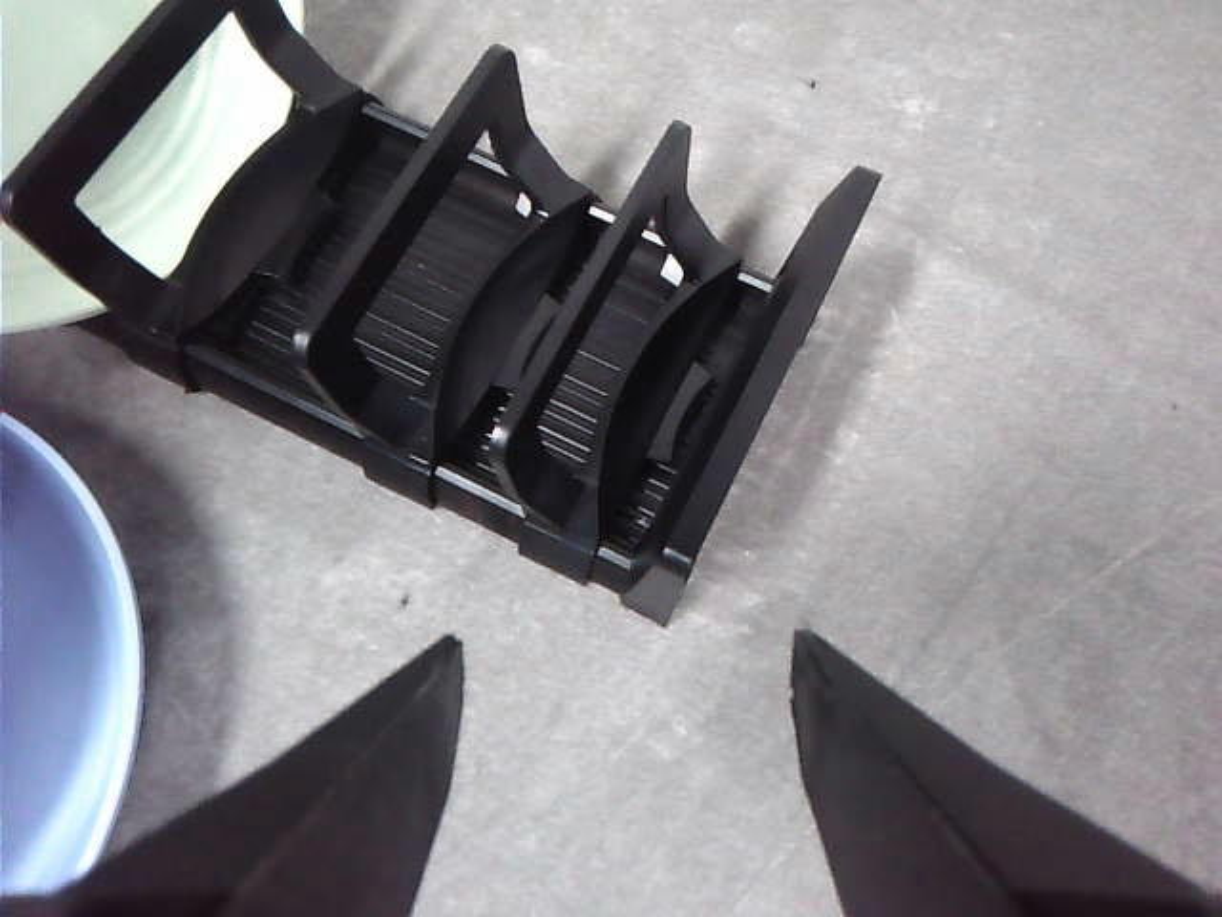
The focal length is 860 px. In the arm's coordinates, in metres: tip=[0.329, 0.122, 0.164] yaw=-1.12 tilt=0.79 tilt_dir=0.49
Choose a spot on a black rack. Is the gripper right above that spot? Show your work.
Black rack: at (478, 323)
Where the gripper would land: (638, 752)
Offset right in the picture ≈ -0.048 m
Offset up in the picture ≈ 0.117 m
Picture right, in the arm's axes = (cos(yaw), sin(yaw)) = (cos(-1.12), sin(-1.12)) = (0.436, -0.900)
Picture up, in the arm's axes = (-sin(yaw), cos(yaw)) = (0.900, 0.436)
Move = offset right × picture right + offset up × picture up = -0.048 × (0.436, -0.900) + 0.117 × (0.900, 0.436) = (0.084, 0.094) m
New position = tip + move = (0.329, 0.122) + (0.084, 0.094) = (0.413, 0.216) m
Length of the move = √(0.084² + 0.094²) = 0.126 m
Lined up (within 0.02 m)? 0.126 ≥ 0.02, so no
